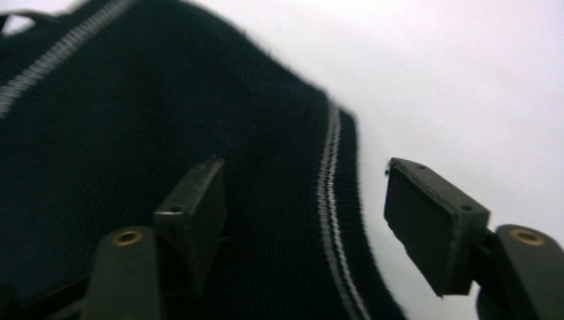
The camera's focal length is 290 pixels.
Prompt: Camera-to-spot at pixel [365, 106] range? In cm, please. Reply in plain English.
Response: The estimated depth of the spot at pixel [365, 106] from the camera is 16.7 cm.

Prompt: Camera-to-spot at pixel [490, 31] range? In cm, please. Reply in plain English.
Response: The estimated depth of the spot at pixel [490, 31] from the camera is 18.1 cm.

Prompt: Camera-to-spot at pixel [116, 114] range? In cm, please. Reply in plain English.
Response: The estimated depth of the spot at pixel [116, 114] from the camera is 14.9 cm.

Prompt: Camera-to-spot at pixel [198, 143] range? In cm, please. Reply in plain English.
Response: The estimated depth of the spot at pixel [198, 143] from the camera is 14.6 cm.

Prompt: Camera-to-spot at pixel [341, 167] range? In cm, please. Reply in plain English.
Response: The estimated depth of the spot at pixel [341, 167] from the camera is 13.6 cm.

